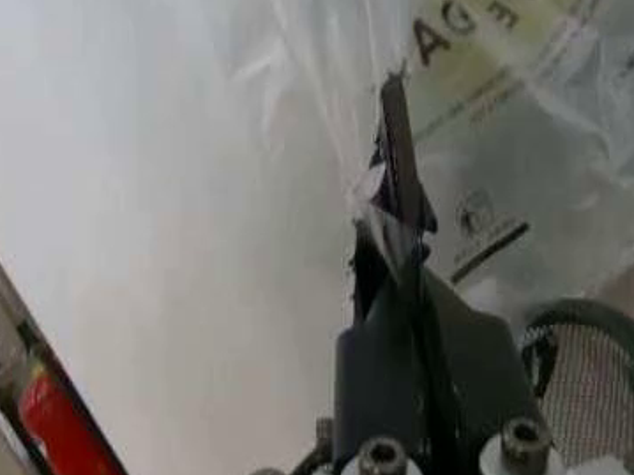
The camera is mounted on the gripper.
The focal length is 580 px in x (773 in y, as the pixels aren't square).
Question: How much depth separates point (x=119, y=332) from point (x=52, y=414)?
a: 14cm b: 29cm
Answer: a: 14cm

